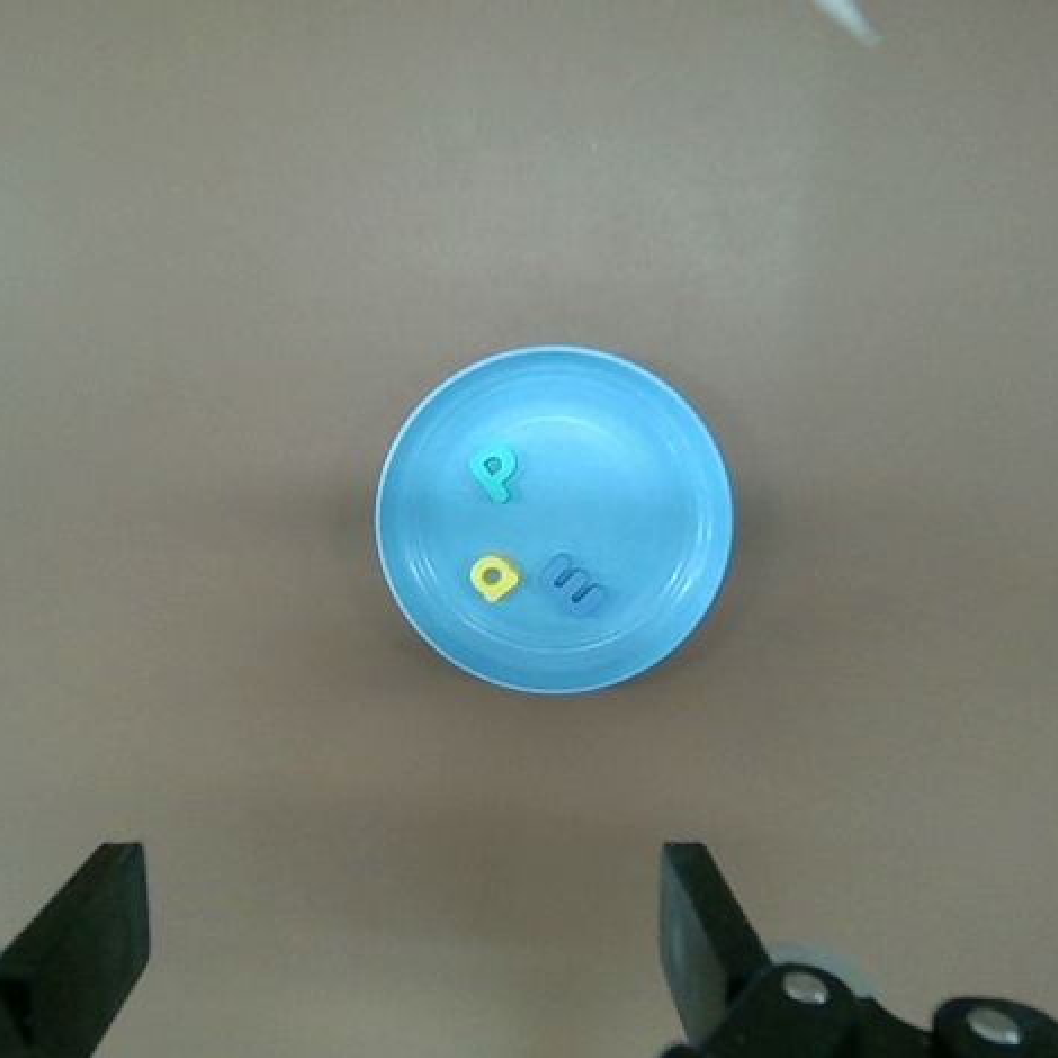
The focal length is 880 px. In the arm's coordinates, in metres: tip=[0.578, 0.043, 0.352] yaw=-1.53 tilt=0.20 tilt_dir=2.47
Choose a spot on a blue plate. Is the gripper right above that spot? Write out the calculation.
Blue plate: pixel (557, 516)
Spot straight below the gripper: (523, 497)
Offset right in the picture ≈ 0.020 m
Offset up in the picture ≈ -0.011 m
Picture right, in the arm's axes = (cos(yaw), sin(yaw)) = (cos(-1.53), sin(-1.53)) = (0.041, -0.999)
Picture up, in the arm's axes = (-sin(yaw), cos(yaw)) = (0.999, 0.041)
Move = offset right × picture right + offset up × picture up = 0.020 × (0.041, -0.999) + (-0.011) × (0.999, 0.041) = (-0.010, -0.020) m
Target = tip + move = (0.578, 0.043) + (-0.010, -0.020) = (0.568, 0.023) m
Distance to move = √((-0.010)² + (-0.020)²) = 0.022 m
Lined up (within 0.02 m)? 0.022 ≥ 0.02, so no
